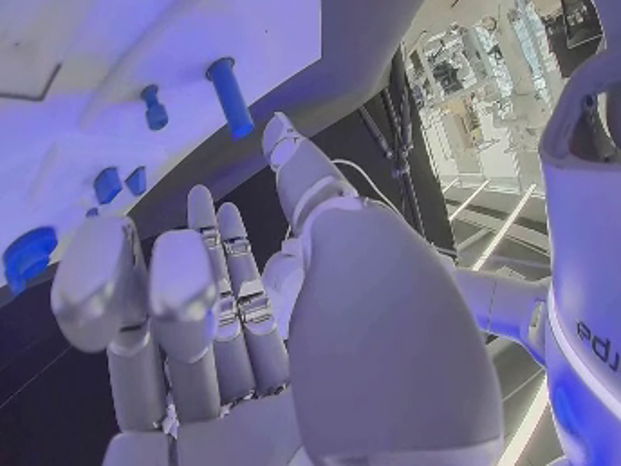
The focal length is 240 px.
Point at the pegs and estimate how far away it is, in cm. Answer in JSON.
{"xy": [230, 94], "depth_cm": 14.1}
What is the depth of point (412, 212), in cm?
65.4
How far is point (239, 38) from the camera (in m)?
0.136
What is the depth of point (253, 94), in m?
0.228
